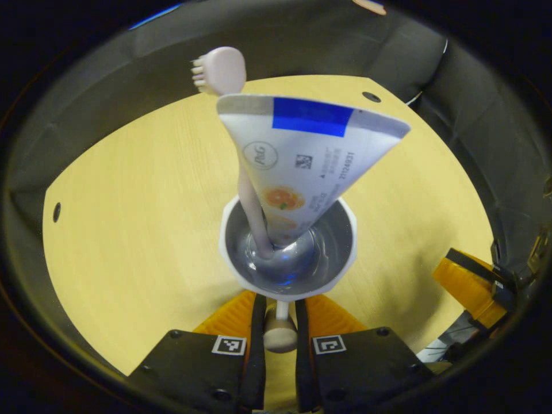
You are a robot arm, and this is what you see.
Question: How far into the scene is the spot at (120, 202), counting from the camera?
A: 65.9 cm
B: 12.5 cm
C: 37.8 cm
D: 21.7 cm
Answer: D

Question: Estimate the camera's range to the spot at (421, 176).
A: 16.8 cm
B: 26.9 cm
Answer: B

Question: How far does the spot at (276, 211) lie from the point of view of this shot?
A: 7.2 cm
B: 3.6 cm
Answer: A

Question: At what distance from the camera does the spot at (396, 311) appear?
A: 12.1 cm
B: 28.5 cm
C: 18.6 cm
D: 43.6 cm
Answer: C

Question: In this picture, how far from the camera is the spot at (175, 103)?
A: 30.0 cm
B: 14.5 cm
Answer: A

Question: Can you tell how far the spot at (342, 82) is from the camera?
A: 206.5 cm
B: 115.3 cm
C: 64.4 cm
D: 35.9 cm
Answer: D

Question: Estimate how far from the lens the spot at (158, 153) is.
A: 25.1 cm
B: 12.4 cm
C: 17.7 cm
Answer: A

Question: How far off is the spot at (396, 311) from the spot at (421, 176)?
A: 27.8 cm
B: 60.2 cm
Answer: A

